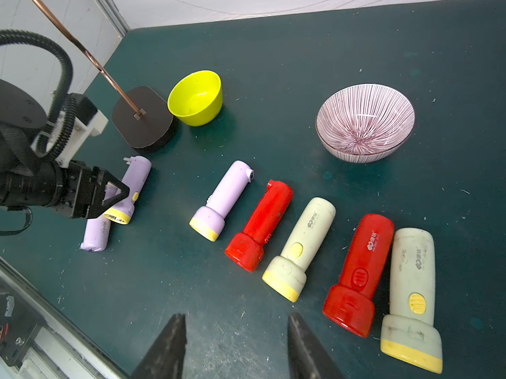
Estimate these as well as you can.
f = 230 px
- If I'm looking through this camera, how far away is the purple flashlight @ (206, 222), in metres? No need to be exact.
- 0.32 m
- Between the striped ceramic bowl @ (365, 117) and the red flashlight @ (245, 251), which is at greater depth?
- The striped ceramic bowl
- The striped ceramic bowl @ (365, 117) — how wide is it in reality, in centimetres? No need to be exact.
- 13 cm
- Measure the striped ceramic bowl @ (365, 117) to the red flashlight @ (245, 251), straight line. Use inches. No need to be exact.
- 10 in
